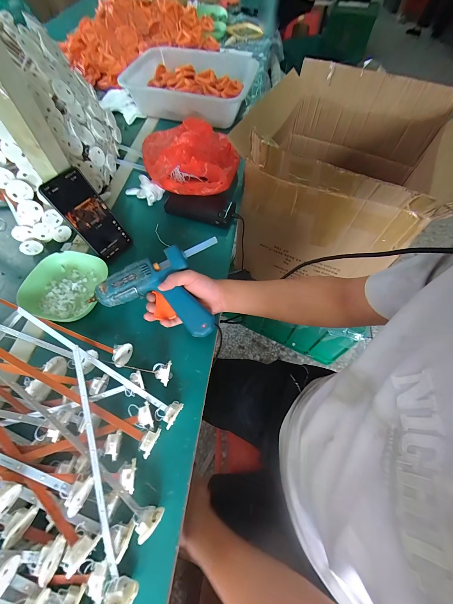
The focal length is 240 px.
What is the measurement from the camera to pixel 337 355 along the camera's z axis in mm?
1071

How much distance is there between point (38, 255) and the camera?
21.66 inches

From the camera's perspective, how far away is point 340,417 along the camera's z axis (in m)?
0.313

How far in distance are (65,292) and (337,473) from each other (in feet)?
1.727

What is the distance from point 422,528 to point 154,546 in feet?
0.986

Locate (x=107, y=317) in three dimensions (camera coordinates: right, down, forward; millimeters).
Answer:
(-216, 29, 442)

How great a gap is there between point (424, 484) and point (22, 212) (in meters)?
0.688

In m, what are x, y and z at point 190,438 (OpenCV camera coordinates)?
(-0.054, 0.204, 0.362)

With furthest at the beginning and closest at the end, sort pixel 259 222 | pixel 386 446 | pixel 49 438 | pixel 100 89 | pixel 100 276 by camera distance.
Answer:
pixel 100 89 > pixel 259 222 > pixel 100 276 > pixel 49 438 > pixel 386 446

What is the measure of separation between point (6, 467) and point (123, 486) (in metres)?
0.143

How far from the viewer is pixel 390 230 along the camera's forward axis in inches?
21.50

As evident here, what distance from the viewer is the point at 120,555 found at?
0.277m

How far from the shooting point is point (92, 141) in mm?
560

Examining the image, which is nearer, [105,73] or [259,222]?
[259,222]

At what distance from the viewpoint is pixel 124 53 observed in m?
1.009

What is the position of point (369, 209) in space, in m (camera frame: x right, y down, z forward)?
(0.306, -0.197, 0.521)

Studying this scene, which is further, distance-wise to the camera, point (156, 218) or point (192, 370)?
point (156, 218)

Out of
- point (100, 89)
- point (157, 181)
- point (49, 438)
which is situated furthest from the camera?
point (100, 89)

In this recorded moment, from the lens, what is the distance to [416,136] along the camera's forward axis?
73.7cm

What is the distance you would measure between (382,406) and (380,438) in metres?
0.030

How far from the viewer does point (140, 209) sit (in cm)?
60.7

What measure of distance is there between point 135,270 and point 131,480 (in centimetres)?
29.5

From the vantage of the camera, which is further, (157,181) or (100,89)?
(100,89)
